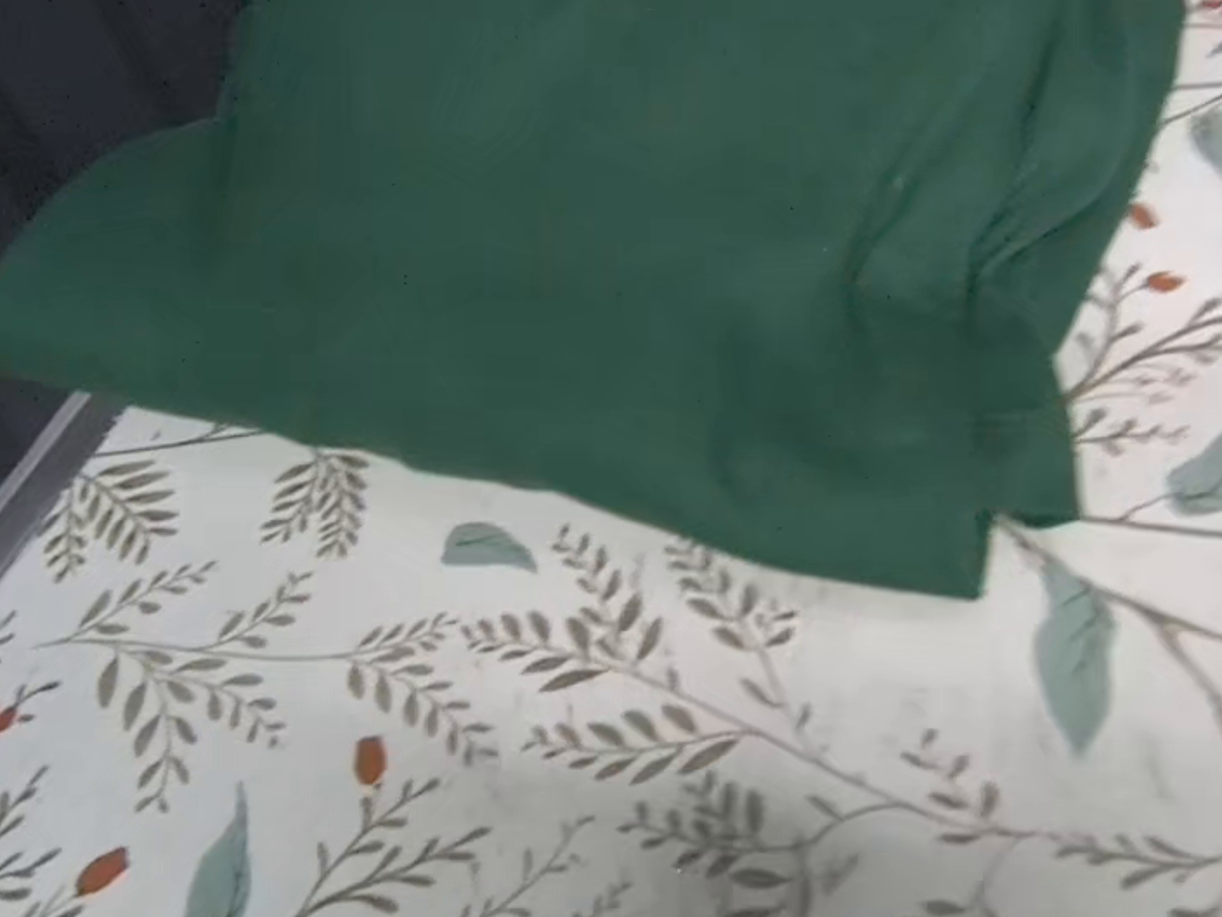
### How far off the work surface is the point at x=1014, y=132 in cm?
3.7 centimeters.

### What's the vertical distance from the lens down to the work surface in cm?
19.6 centimeters.

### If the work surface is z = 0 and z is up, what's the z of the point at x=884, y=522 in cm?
1.7 centimeters.

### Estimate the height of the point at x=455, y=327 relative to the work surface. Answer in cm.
3.6 centimeters.

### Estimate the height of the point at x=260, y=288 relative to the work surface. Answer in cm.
3.5 centimeters.

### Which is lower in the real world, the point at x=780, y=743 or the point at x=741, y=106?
The point at x=780, y=743.

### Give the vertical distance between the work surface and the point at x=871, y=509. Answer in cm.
1.8 centimeters.

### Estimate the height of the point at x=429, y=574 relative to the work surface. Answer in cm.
0.0 centimeters.

